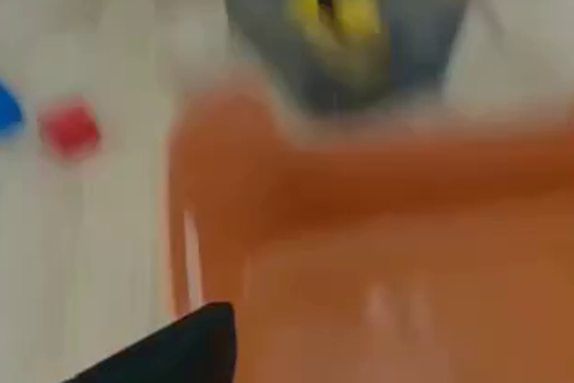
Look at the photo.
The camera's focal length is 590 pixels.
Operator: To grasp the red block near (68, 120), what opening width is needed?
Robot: 3.6 centimeters.
